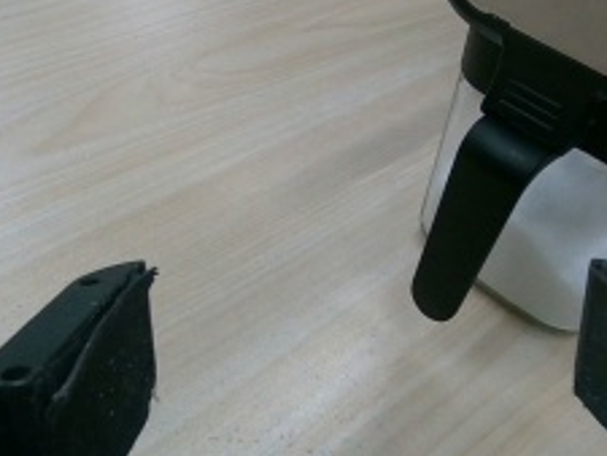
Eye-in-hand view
<question>How wide must the gripper open to fit around the black handle near (500,160)? In cm, please. Leave out the unit.</question>
<answer>1.7</answer>
